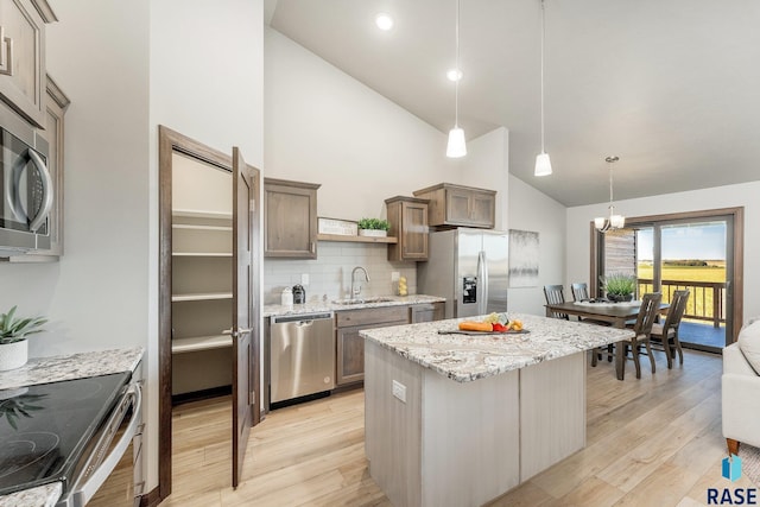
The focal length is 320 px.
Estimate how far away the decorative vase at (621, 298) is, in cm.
463.3
